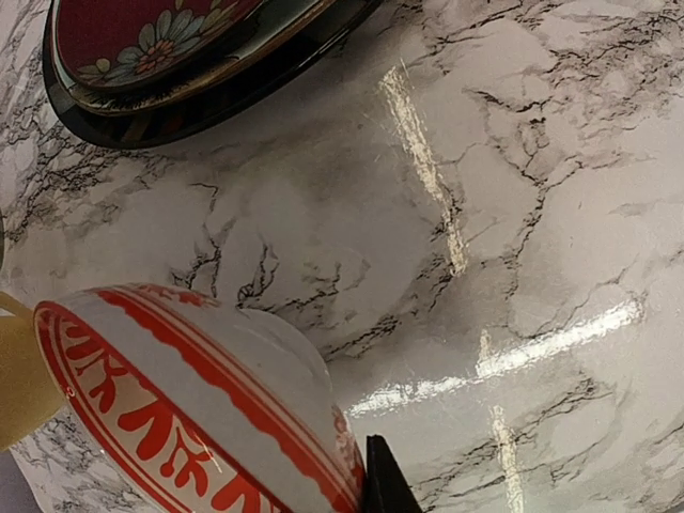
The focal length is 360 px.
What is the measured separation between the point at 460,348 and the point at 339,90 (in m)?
0.114

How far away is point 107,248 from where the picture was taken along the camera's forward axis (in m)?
0.167

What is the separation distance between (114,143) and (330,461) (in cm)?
14.6

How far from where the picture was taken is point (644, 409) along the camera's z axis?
12.2cm

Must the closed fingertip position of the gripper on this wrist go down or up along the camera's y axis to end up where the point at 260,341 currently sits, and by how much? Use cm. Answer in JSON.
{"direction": "up", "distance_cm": 3.6}

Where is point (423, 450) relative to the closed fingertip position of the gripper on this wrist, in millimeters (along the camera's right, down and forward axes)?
(33, 31, 52)

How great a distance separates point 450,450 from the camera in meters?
0.143

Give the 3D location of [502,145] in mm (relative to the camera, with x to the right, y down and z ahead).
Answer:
(59, -45, 125)

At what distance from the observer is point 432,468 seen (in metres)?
0.145

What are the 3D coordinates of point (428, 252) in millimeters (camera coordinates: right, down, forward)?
(30, -4, 135)

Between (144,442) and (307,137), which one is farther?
(307,137)

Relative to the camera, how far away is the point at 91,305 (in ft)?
0.199

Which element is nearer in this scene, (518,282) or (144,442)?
(144,442)

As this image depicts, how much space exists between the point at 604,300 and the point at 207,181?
178 mm

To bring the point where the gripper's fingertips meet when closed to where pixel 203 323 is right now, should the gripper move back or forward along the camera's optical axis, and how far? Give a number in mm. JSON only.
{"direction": "back", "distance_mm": 24}

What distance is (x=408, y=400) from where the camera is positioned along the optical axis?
0.471ft

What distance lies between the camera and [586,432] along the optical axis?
0.129 metres

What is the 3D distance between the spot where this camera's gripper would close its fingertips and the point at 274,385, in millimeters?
43

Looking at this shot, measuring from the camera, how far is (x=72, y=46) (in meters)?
0.118

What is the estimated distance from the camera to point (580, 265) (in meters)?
0.123

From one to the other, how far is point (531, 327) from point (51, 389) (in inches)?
10.33

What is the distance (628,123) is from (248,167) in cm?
16.4

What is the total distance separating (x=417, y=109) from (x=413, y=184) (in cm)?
3.0

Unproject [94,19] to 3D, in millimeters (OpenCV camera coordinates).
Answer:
(-126, -121, 120)
